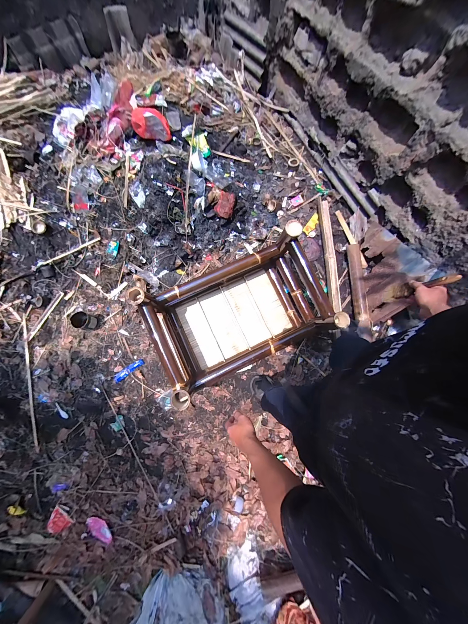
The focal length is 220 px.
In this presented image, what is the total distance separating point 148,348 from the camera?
133.9 cm

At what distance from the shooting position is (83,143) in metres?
1.373

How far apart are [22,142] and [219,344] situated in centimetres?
209.8

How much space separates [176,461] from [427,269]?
1813 mm

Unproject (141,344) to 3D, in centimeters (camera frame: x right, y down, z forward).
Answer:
(-57.8, 20.4, 134.0)

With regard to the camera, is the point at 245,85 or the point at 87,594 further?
the point at 245,85

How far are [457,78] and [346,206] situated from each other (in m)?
0.687

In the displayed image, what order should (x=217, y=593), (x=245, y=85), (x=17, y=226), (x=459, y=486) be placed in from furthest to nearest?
1. (x=245, y=85)
2. (x=17, y=226)
3. (x=217, y=593)
4. (x=459, y=486)

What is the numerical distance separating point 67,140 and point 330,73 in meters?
1.708

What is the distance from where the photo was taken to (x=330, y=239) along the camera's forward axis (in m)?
1.460

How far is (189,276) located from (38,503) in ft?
5.377

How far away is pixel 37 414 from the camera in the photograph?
127.6 cm

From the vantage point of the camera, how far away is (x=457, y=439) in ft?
0.456

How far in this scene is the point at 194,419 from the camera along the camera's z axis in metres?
1.331

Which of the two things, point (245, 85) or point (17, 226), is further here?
point (245, 85)

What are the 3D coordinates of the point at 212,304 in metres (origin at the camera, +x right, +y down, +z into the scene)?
(-0.132, -0.047, 1.353)

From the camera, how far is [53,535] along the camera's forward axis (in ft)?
4.260

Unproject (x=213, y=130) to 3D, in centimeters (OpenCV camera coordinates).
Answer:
(-15.3, -135.1, 160.5)

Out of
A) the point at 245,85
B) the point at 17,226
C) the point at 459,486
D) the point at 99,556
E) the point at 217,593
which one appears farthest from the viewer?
the point at 245,85

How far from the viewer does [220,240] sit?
1442 millimetres

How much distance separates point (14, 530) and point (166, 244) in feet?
6.604

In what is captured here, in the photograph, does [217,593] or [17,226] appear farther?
[17,226]

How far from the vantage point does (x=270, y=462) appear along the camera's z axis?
1.449 ft
